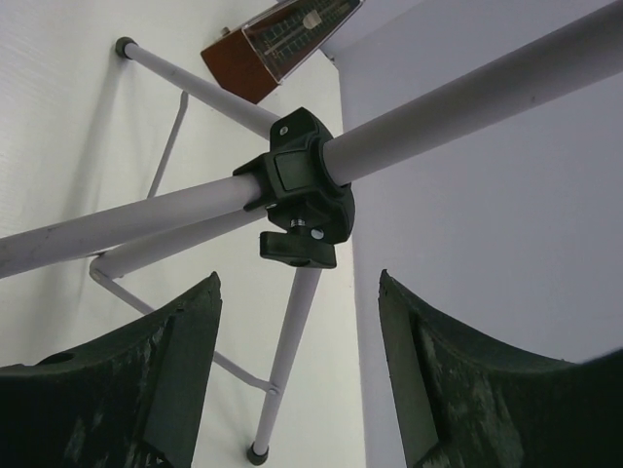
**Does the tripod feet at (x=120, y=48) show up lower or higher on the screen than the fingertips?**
higher

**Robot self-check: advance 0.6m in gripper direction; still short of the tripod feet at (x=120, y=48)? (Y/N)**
N

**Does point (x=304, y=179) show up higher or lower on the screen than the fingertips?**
higher

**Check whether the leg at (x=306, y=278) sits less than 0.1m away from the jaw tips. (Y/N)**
Y

